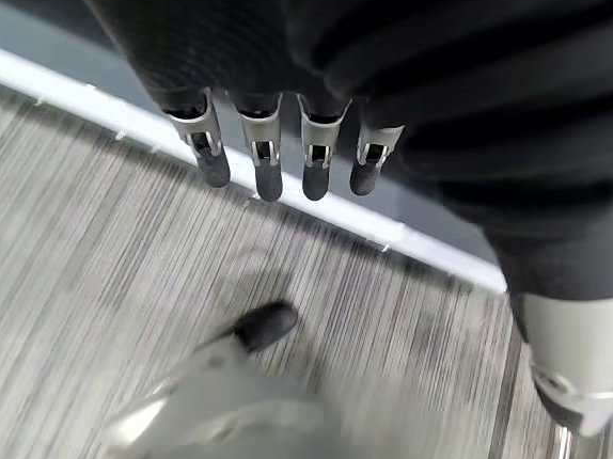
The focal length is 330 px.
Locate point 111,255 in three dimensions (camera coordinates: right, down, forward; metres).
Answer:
(-0.290, 0.040, 0.506)

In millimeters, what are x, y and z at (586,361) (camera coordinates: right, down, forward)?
(69, 32, 79)

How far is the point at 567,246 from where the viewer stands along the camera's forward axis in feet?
0.21

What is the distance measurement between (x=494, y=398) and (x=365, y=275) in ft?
1.02

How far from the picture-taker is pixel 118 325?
49.4 cm

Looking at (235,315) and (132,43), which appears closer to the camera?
(132,43)

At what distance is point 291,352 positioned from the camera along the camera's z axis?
20.93 inches

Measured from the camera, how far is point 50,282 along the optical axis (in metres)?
0.48

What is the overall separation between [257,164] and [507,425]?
663 millimetres

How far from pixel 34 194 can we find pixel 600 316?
630 millimetres

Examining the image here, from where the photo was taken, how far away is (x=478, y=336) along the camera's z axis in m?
0.58

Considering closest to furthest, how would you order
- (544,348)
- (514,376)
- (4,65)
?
(544,348)
(4,65)
(514,376)

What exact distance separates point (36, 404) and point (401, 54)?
2.031 ft

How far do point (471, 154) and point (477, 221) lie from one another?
0.02 m

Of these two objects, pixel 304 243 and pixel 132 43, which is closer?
pixel 132 43

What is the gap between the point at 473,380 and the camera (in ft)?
1.85

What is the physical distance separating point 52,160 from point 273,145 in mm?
512

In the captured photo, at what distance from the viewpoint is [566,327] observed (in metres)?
0.08

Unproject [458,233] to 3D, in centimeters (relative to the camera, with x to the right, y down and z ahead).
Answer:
(20.3, 0.5, 44.3)

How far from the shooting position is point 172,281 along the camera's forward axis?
0.52 m

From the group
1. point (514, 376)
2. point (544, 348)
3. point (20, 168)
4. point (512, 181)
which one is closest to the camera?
point (512, 181)

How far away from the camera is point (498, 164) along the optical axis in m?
0.06

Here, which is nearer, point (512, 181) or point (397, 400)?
point (512, 181)
